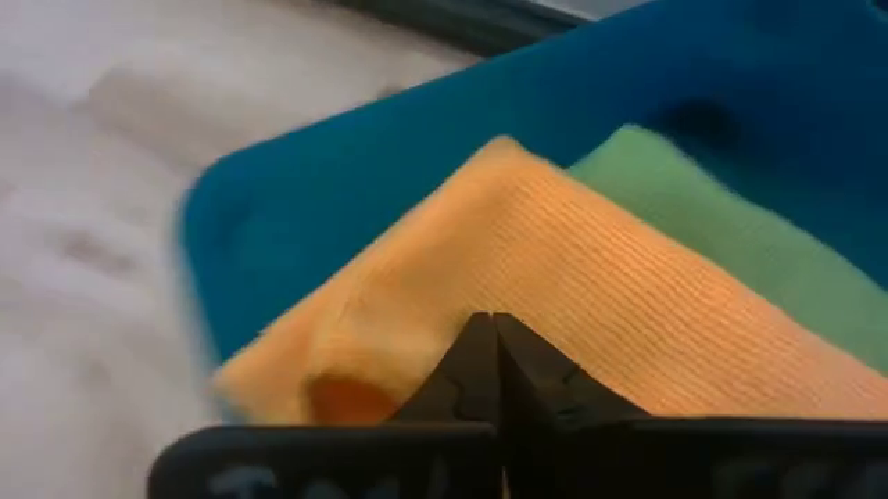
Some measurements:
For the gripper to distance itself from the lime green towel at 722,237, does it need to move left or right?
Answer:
left
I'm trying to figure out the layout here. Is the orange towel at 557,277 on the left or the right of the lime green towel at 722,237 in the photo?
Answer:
left
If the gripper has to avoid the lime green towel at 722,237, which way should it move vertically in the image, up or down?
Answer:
down
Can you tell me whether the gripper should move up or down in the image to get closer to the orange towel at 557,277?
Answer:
up
